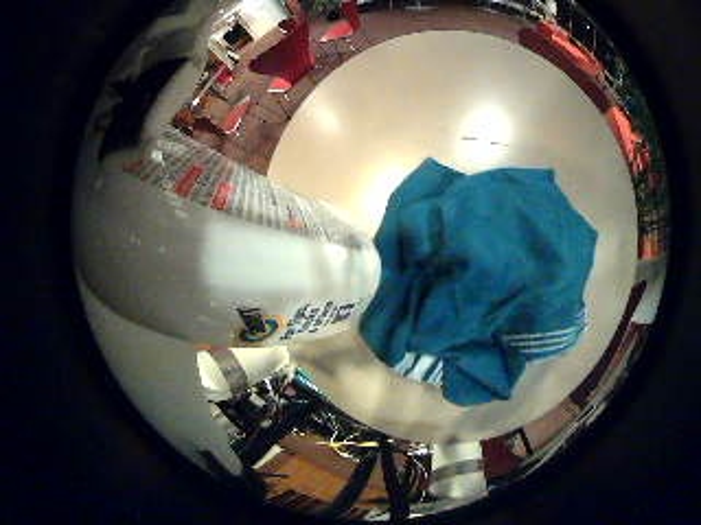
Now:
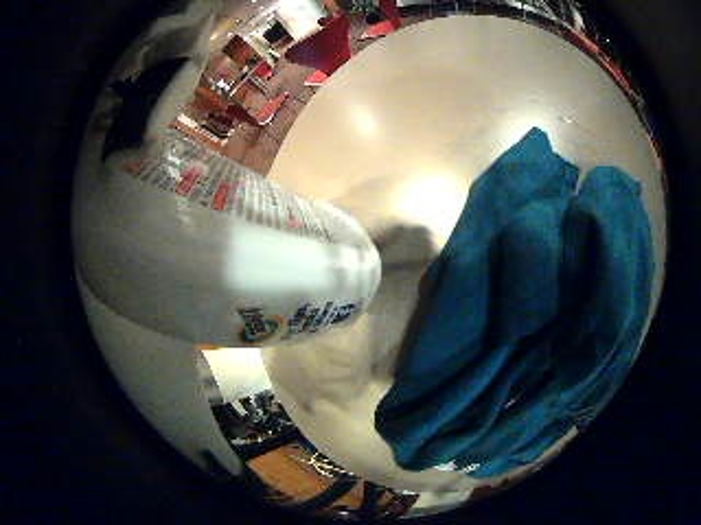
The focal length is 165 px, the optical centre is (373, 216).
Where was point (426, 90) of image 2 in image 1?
[371, 124]
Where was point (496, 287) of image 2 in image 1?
[400, 239]
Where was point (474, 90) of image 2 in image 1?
[404, 121]
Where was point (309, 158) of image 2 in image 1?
[296, 179]
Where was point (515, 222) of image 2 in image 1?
[406, 209]
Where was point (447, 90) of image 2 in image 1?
[386, 123]
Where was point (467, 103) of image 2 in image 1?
[398, 134]
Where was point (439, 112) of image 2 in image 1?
[379, 143]
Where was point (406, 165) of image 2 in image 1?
[359, 182]
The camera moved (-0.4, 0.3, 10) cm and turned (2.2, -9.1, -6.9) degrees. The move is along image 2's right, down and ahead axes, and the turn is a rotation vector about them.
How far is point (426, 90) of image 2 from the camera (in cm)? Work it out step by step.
In image 1: (371, 124)
Lens distortion: too large to triangulate
Estimated depth ≈ 15.4 cm
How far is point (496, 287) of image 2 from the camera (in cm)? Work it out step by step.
In image 1: (400, 239)
Lens distortion: too large to triangulate
Estimated depth ≈ 5.9 cm
